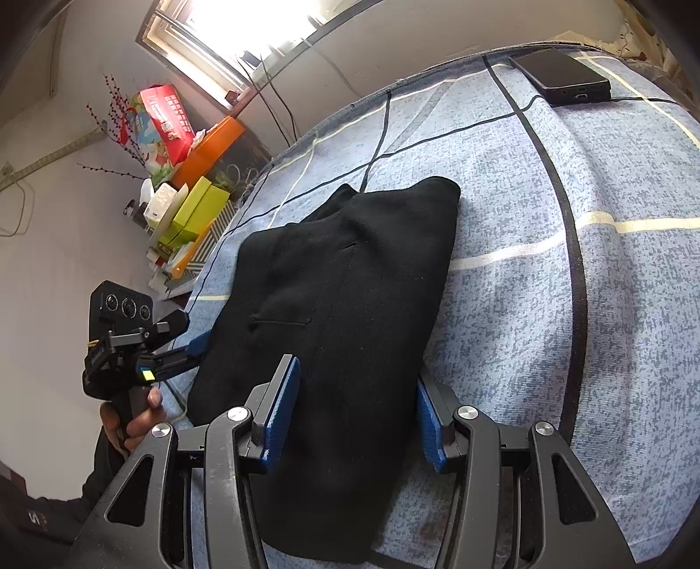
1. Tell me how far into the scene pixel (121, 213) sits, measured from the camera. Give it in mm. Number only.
853
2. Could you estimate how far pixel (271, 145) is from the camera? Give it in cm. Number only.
72.7
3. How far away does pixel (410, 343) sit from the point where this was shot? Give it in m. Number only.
0.106
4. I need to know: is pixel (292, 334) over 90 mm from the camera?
Yes.
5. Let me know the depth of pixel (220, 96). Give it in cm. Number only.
61.3
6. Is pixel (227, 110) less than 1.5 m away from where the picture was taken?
Yes.
